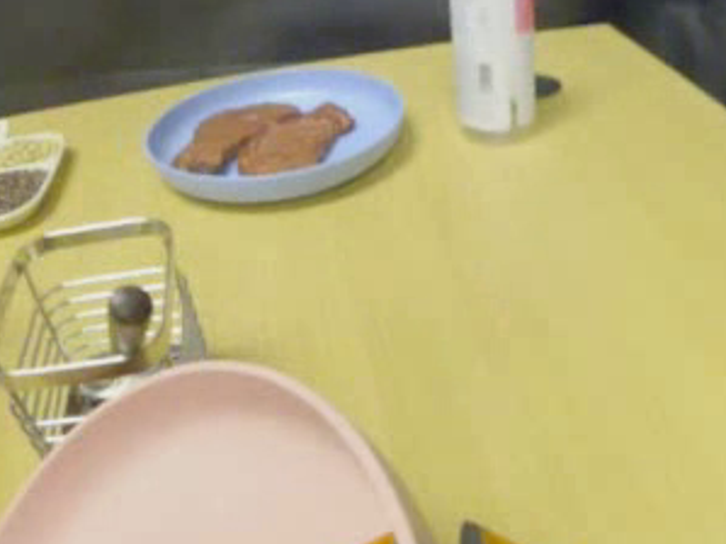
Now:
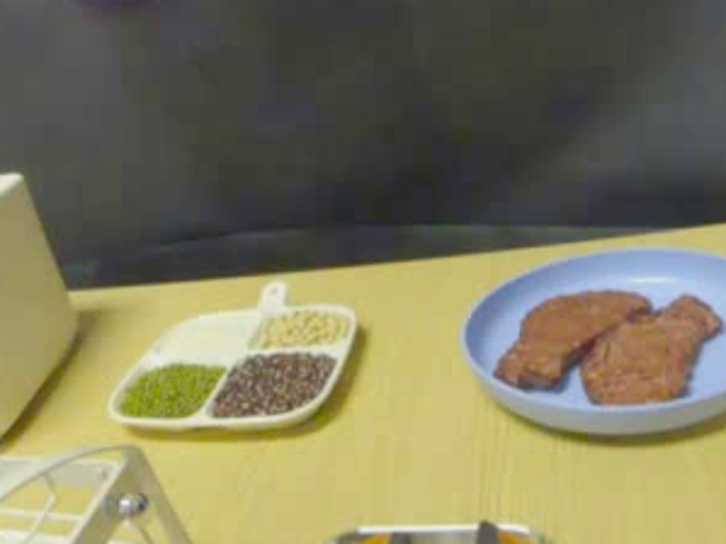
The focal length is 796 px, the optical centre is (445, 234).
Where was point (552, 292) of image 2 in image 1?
[220, 107]
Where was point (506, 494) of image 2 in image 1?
[177, 254]
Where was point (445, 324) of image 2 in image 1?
[134, 136]
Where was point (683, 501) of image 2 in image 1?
[307, 246]
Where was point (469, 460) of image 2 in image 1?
[150, 232]
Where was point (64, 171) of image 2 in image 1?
out of view
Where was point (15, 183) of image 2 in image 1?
out of view
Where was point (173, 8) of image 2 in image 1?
out of view
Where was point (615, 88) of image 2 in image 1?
out of view
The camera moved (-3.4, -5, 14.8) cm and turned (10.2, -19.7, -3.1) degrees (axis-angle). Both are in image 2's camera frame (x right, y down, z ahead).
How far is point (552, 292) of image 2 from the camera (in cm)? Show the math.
In image 1: (220, 107)
Lens distortion: too large to triangulate
Estimated depth ≈ 57.9 cm
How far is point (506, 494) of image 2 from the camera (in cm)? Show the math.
In image 1: (177, 254)
Lens distortion: too large to triangulate
Estimated depth ≈ 39.7 cm
